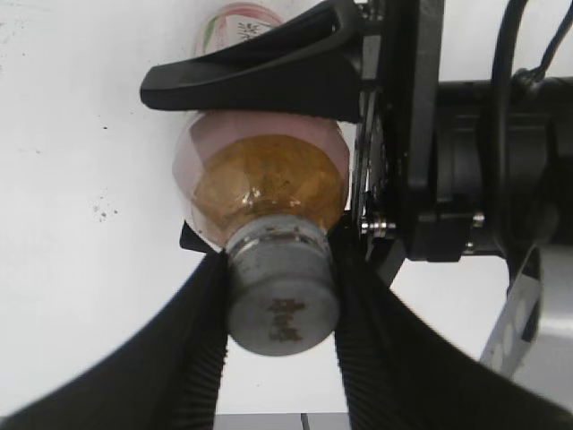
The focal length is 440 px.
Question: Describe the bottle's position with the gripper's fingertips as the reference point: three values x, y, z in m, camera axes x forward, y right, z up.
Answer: (0.008, -0.007, 0.032)

